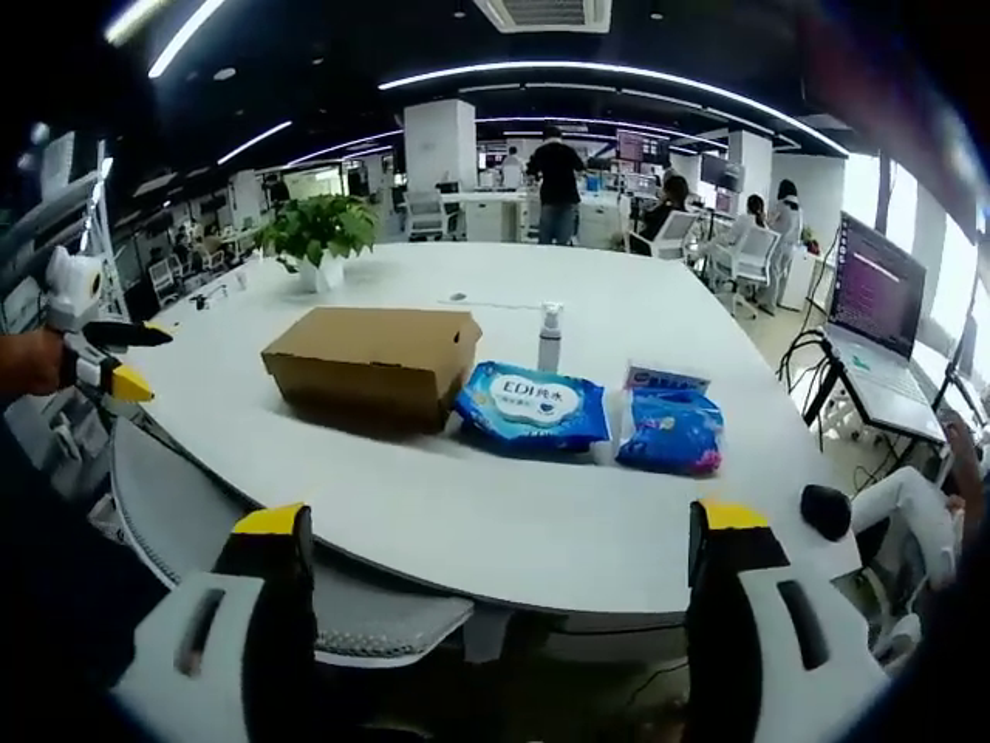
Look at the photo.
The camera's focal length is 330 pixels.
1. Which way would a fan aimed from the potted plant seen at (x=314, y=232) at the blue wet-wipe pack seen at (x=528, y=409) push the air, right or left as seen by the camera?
right
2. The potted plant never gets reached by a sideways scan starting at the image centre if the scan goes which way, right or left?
right
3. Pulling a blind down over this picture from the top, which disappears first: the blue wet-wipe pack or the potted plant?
the potted plant
